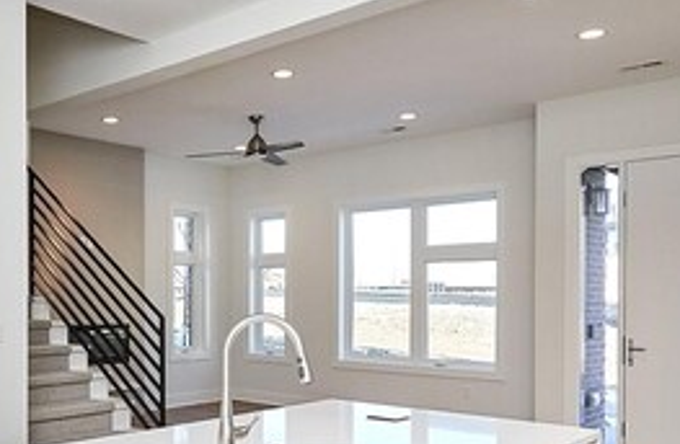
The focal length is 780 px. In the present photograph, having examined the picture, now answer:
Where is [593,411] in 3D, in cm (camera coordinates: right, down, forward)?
(191, 152, 662)

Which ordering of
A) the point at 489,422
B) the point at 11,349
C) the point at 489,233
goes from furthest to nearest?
the point at 489,233 → the point at 11,349 → the point at 489,422

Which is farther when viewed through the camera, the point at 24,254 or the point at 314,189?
the point at 314,189

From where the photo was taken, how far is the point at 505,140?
7.78 metres

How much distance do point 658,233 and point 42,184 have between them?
4.81 meters

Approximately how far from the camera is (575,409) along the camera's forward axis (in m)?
6.48

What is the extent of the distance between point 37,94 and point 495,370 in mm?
4765

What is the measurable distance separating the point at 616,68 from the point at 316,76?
6.62 feet

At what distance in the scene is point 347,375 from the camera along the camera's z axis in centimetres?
847

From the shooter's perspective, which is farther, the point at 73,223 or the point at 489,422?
the point at 73,223

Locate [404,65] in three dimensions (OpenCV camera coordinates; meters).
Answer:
(0.38, -1.03, 5.70)

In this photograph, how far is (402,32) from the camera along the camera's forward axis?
197 inches

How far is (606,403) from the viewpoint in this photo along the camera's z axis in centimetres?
660

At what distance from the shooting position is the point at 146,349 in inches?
271

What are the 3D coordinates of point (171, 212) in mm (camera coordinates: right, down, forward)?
(-1871, -99, 8570)

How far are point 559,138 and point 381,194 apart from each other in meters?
2.10

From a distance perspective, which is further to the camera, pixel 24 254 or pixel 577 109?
pixel 577 109

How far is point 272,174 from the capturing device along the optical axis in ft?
30.2

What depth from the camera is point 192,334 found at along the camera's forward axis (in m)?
8.90

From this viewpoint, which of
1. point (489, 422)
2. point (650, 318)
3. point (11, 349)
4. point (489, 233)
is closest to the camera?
point (489, 422)

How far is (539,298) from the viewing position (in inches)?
267

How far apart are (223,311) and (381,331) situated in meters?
1.96

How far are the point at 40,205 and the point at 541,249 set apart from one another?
429 centimetres
